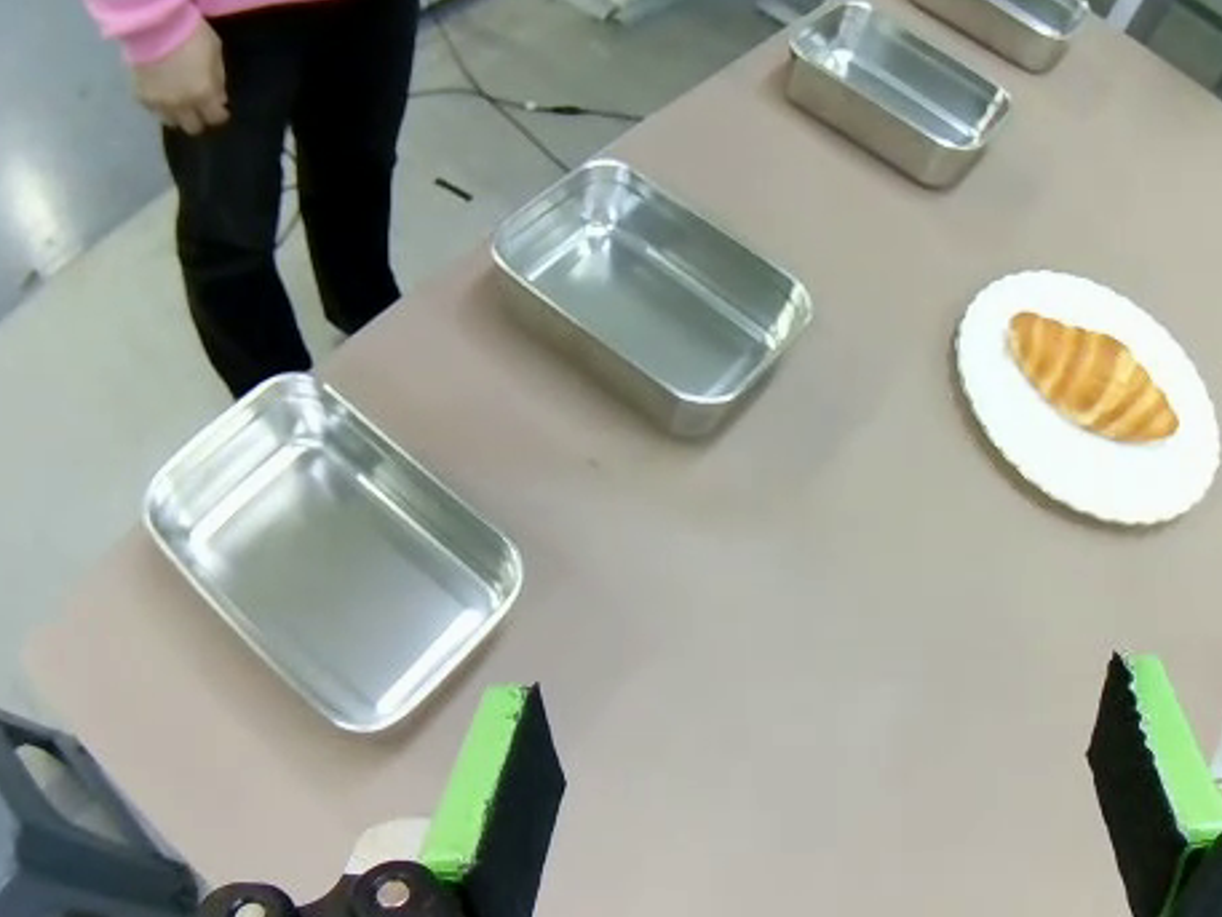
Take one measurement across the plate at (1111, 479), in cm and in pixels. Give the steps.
Actual size ~ 22.7 cm
Edges: (983, 293), (1195, 505)
Apparent size = sqrt((1195 - 983)**2 + (505 - 293)**2) = 300 px
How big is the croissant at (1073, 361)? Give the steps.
Actual size ~ 13.5 cm
Edges: (1025, 313), (1152, 439)
Apparent size = sqrt((1152 - 1025)**2 + (439 - 313)**2) = 179 px
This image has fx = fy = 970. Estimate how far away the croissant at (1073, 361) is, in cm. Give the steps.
Distance = focal length * actual size / apparent size = 970 * 13.5 / 179 = 73.2 cm
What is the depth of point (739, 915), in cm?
44.9
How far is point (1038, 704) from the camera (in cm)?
56.1
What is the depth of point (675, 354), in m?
0.624
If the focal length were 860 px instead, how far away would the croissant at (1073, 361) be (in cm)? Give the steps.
Distance = focal length * actual size / apparent size = 860 * 13.5 / 179 = 64.9 cm
